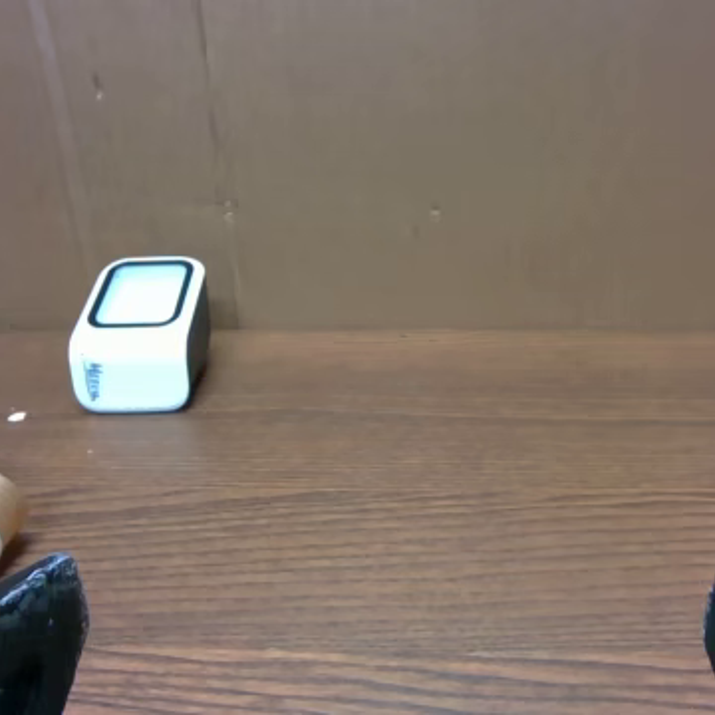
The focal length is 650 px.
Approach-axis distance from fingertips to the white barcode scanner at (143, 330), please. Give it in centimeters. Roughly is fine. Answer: 38 centimeters in the pointing direction.
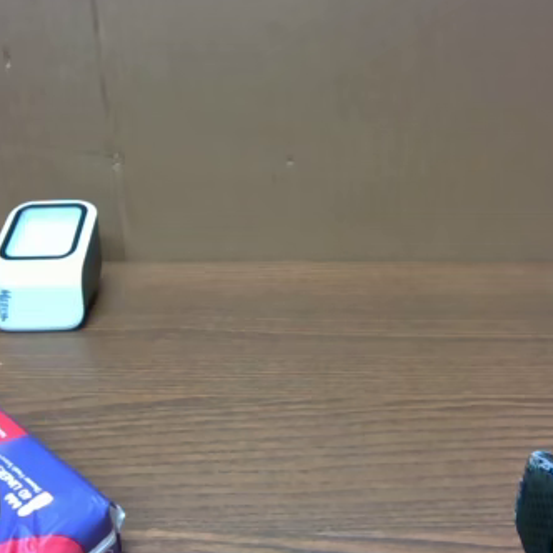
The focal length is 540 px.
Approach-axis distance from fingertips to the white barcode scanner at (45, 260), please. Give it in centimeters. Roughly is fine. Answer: 39 centimeters in the pointing direction.
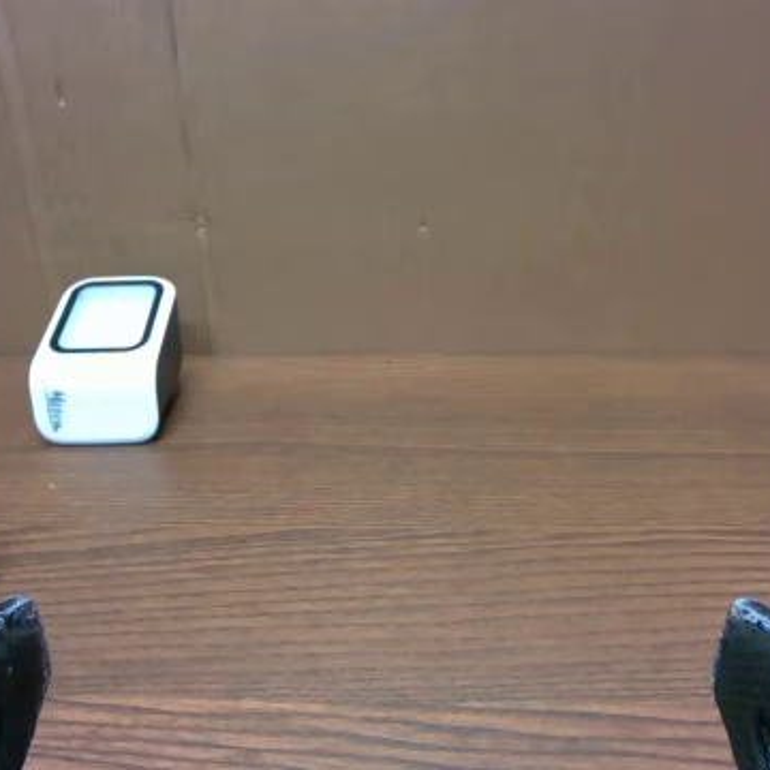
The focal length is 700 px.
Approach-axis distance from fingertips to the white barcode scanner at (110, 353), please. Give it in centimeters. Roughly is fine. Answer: 39 centimeters in the pointing direction.
